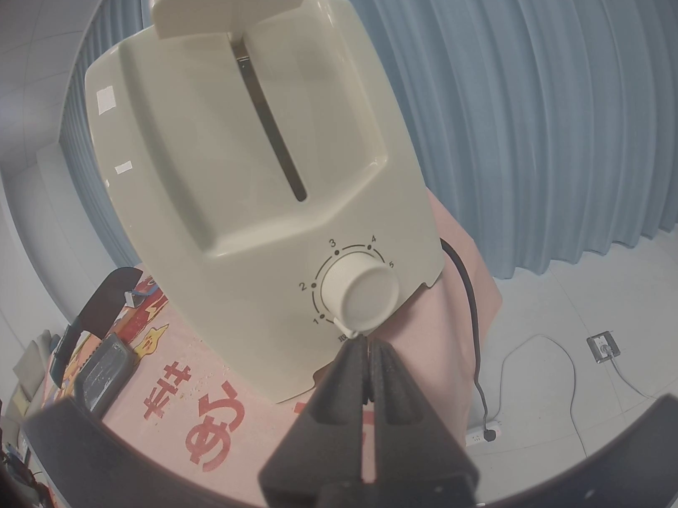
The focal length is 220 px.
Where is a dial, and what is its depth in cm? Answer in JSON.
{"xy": [357, 295], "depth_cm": 7.5}
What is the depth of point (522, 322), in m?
0.76
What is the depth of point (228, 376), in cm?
10.2
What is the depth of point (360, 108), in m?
0.08
